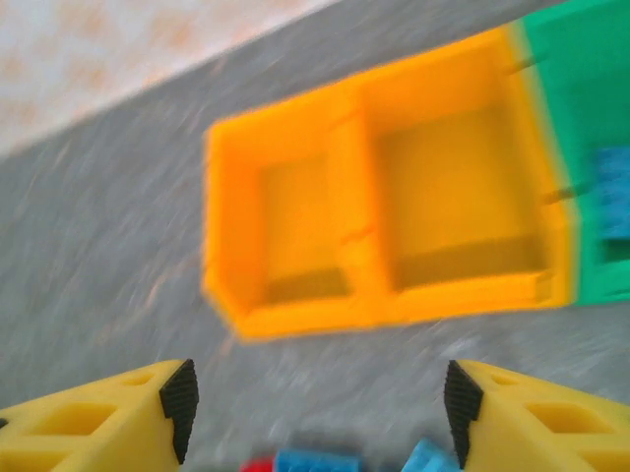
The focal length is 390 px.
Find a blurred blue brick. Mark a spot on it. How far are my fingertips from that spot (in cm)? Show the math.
Where the fingertips would meet: pixel (320, 377), depth ≈ 9.3 cm
Blurred blue brick: pixel (615, 192), depth ≈ 24.6 cm
Forward = object depth − fingertip depth = 24.6 − 9.3 = 15.3 cm
Right of the fingertips ≈ 19.1 cm
Down from the fingertips ≈ -6.1 cm
Straight-line distance = √(forward² + right² + down²) = √(15.3² + 19.1² + (-6.1)²) = 25.2 cm
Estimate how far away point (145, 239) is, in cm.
43.5
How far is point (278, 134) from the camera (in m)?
0.329
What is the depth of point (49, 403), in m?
0.068
